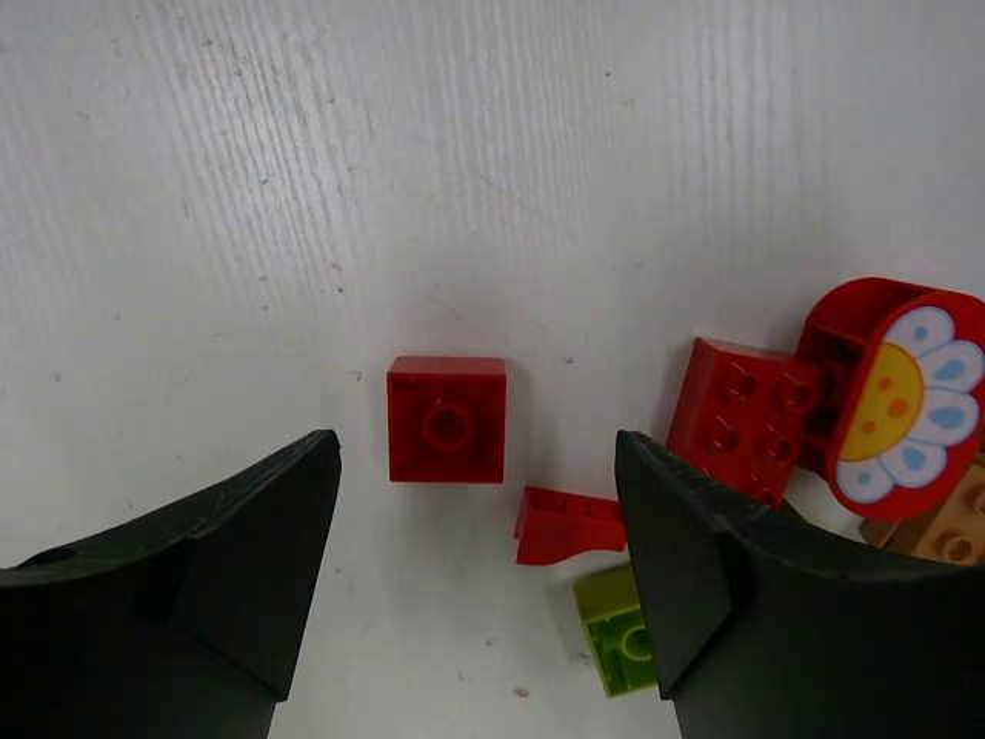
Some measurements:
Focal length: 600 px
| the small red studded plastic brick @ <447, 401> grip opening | 1.2 inches |
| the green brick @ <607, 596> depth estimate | 7.4 inches |
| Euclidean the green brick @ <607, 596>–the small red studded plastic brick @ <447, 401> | 3.2 inches |
